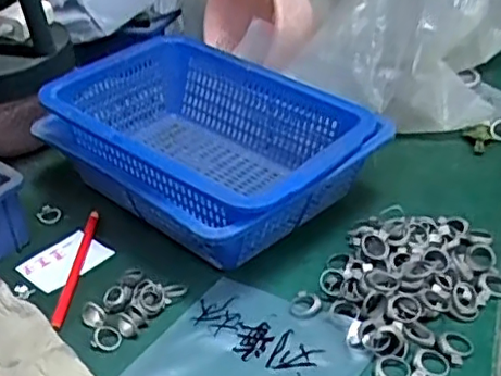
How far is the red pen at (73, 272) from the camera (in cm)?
61.1
